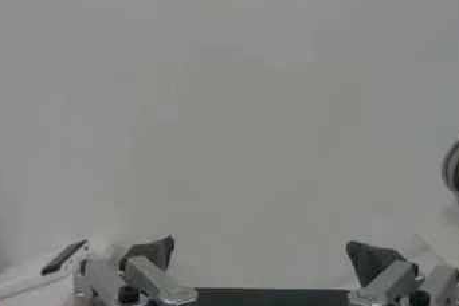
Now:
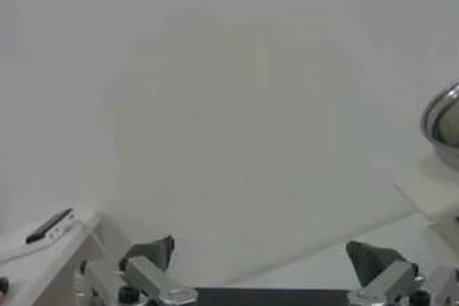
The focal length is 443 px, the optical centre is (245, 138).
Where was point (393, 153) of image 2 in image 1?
[409, 191]
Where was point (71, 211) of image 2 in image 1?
[86, 242]
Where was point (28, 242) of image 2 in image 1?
[44, 273]
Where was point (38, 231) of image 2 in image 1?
[53, 262]
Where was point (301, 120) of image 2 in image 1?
[317, 156]
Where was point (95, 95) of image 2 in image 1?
[114, 129]
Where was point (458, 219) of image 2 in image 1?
out of view
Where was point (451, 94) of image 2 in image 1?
out of view
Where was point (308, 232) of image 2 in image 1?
[322, 269]
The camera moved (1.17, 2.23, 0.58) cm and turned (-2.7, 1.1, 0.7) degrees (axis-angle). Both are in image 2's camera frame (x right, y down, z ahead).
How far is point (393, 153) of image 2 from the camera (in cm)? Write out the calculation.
Same point in image 1: (409, 191)
Lens distortion: small
Corrected for the turn = (409, 191) rotated by (2.7, -1.1, -0.7) degrees = (399, 168)
Shift in y = 168 - 153 = 15 px
Pixels from centre = 168 - 138 = 30 px
Depth = (focal length × move down - pixels from centre × move ahead) / shift = (443 × 2.23 - 30 × 0.58) / 15 = (987.89 - 17.4) / 15 = 970.49 / 15 = 64.7 cm
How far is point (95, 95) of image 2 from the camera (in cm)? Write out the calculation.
Same point in image 1: (114, 129)
Lens distortion: small
Corrected for the turn = (114, 129) rotated by (2.7, -1.1, -0.7) degrees = (104, 110)
Shift in y = 110 - 95 = 15 px
Pixels from centre = 110 - 138 = -28 px
Depth = (focal length × move down - pixels from centre × move ahead) / shift = (443 × 2.23 - (-28) × 0.58) / 15 = (987.89 - (-16.24)) / 15 = 1004.13 / 15 = 66.9 cm
